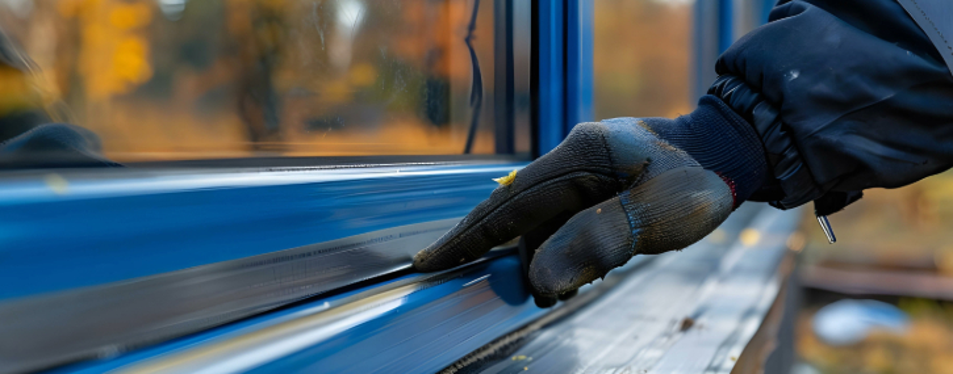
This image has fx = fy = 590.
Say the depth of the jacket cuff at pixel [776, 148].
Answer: 34 cm
